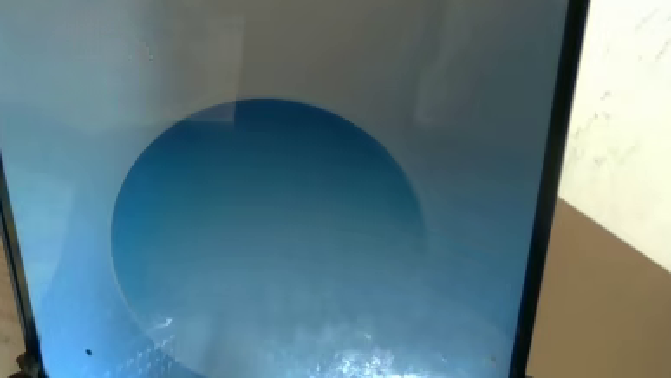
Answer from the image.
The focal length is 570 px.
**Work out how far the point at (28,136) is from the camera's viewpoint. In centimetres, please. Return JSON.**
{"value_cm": 7.0}

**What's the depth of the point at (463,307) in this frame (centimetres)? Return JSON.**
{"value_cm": 7.9}

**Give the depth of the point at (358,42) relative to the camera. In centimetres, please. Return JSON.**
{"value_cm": 6.8}

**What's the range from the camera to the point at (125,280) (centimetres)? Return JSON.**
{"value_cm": 7.7}

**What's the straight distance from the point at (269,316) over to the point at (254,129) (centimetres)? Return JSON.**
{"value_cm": 2.7}

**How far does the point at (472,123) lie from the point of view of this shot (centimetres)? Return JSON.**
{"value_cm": 7.1}

